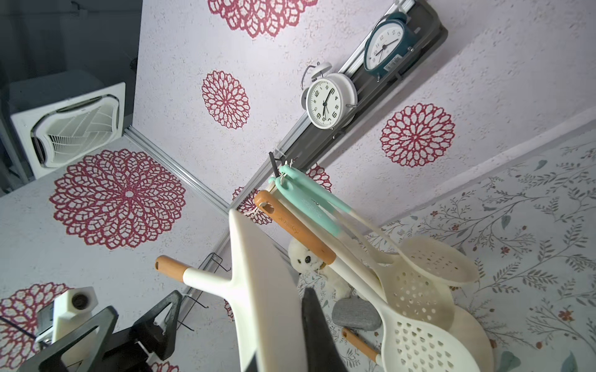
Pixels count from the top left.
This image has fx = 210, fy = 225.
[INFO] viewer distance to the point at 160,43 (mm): 620
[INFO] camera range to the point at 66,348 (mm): 194
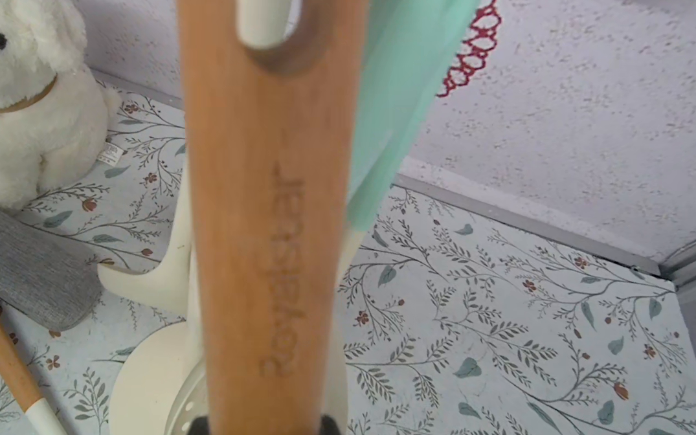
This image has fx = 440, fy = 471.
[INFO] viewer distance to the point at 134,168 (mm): 483
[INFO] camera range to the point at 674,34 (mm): 471
